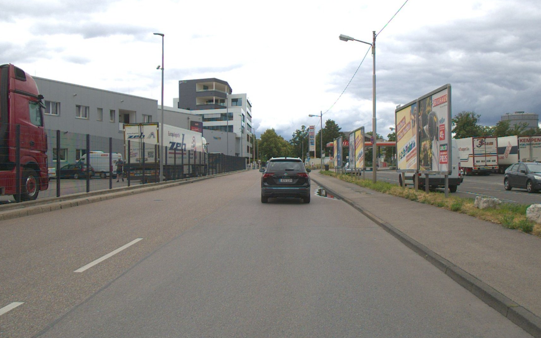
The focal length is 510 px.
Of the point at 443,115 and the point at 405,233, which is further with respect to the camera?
the point at 443,115

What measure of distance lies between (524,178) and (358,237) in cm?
1909

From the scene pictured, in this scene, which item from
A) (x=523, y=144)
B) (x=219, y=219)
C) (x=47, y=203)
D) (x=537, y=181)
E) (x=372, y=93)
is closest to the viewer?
(x=219, y=219)

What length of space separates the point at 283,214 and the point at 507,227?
6.16 m

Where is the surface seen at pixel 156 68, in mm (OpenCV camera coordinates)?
(-7315, -6158, 32703)

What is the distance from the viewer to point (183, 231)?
36.7ft

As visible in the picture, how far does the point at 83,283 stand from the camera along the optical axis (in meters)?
6.34

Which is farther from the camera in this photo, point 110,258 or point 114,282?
point 110,258

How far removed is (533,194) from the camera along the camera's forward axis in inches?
883

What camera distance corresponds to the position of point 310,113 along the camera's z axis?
7115 centimetres

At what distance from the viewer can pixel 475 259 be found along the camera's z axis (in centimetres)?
746

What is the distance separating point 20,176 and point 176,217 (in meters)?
4.61

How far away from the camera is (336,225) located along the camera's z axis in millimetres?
12147

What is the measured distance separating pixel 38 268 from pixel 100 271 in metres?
0.95

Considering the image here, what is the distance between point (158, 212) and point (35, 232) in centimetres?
471

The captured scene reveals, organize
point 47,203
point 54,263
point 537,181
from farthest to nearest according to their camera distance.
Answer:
point 537,181, point 47,203, point 54,263

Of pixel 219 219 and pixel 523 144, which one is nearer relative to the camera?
pixel 219 219

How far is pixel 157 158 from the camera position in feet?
95.9

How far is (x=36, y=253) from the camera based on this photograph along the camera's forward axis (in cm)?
828

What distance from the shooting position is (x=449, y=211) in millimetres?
13657

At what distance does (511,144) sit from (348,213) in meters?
46.5

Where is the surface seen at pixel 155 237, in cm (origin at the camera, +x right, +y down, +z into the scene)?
(-229, 131, 1022)

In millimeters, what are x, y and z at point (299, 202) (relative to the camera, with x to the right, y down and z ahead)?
(1044, 1178, 18740)
